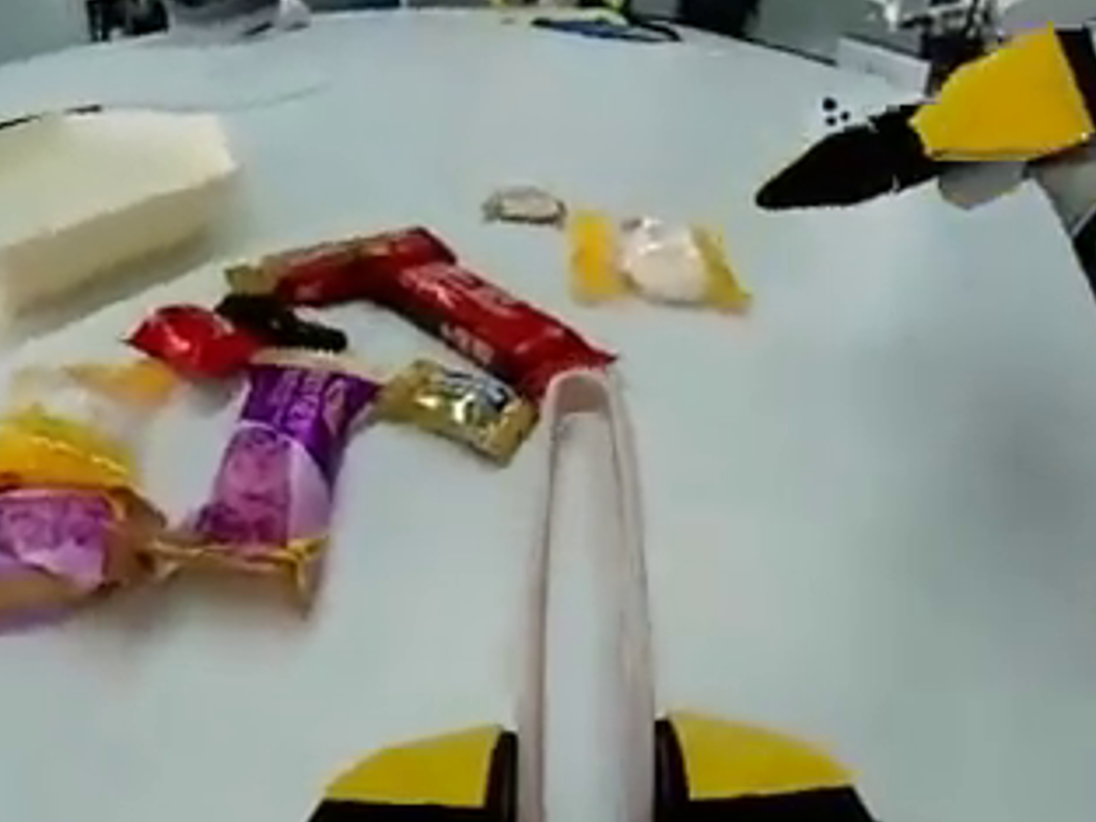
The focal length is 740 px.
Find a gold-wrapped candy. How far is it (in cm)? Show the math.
Location: (456, 411)
Edges: (386, 382), (528, 432)
Apparent size = √((528 − 386)² + (432 − 382)²) = 151 px
Actual size ≈ 4.3 cm
Depth = focal length × actual size / apparent size = 740 × 4.3 / 151 = 21.1 cm
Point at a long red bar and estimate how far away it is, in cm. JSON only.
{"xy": [481, 313], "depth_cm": 24.0}
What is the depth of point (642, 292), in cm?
30.3
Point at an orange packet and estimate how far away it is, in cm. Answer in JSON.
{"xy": [656, 257], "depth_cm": 29.5}
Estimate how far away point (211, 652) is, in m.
0.131
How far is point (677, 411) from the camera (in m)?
0.233
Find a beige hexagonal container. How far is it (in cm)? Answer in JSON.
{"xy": [43, 208], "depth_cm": 29.5}
